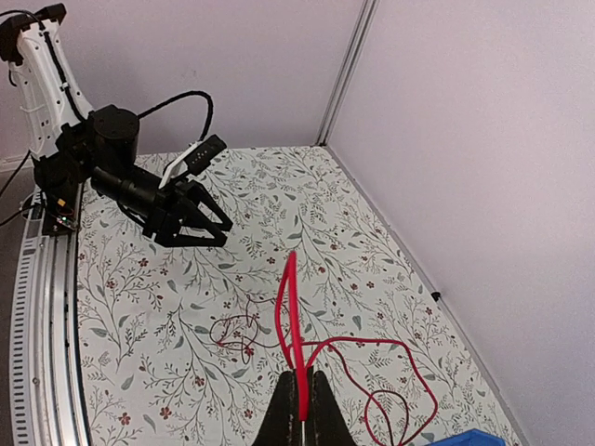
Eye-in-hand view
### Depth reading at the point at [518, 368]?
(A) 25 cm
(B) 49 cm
B

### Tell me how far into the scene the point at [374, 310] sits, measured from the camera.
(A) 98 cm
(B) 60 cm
B

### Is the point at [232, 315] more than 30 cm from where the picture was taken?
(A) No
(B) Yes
B

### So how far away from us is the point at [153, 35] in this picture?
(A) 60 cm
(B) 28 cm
A

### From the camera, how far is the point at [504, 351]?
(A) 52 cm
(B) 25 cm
A

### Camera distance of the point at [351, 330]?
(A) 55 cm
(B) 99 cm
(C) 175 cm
A

